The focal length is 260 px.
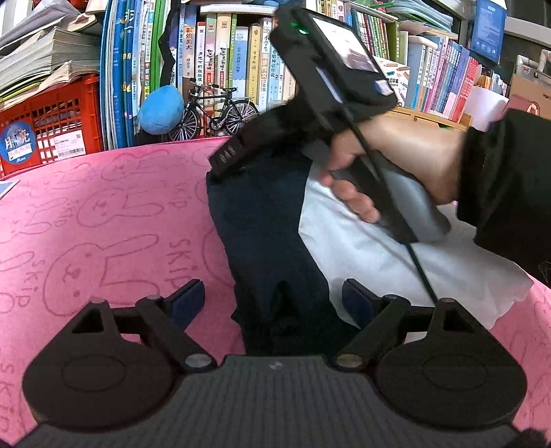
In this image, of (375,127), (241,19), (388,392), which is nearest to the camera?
(388,392)

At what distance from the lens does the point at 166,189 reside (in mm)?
256

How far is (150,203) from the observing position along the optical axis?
9.16 inches

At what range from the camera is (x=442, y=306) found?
7.5cm

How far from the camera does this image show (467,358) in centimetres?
4.5

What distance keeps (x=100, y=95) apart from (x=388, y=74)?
51.3cm

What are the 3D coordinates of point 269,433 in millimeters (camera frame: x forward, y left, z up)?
(36, 1, -39)

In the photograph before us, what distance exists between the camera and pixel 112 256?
0.170 metres

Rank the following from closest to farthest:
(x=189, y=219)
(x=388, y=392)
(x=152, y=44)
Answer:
(x=388, y=392) → (x=189, y=219) → (x=152, y=44)

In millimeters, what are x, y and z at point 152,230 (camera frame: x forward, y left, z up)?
(200, 104, -7)

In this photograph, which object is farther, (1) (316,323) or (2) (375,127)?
(2) (375,127)

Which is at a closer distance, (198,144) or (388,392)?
(388,392)

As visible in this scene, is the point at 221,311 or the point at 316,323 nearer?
the point at 316,323

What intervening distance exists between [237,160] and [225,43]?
0.971 ft

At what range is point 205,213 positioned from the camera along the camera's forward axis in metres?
0.227

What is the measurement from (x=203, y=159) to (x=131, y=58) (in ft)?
0.672

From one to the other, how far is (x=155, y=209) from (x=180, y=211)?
0.027 meters

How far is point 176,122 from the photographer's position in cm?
34.6

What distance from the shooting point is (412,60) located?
0.434 m

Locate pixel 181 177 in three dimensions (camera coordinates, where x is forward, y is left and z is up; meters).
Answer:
(0.279, 0.108, 0.050)

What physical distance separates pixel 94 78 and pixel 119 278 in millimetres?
308

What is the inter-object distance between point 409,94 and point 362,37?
0.171m

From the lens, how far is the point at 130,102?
1.045ft
